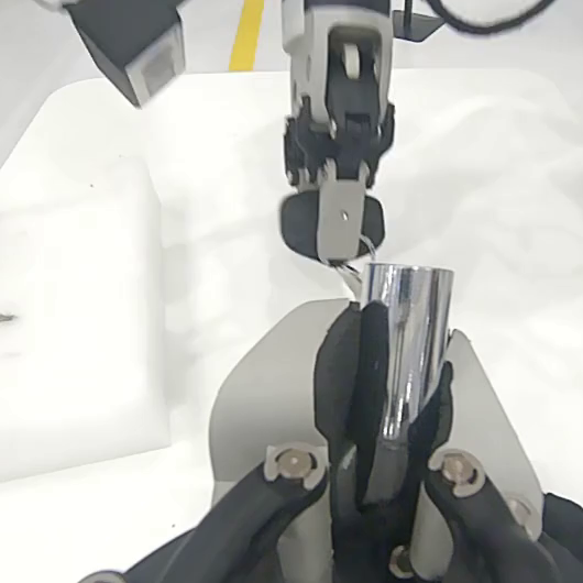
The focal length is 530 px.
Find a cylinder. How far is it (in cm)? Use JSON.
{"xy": [405, 304], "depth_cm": 10.7}
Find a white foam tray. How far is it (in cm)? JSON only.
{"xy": [23, 348], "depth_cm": 35.2}
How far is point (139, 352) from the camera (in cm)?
31.0
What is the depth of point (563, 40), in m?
2.288
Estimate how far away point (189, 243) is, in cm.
44.1
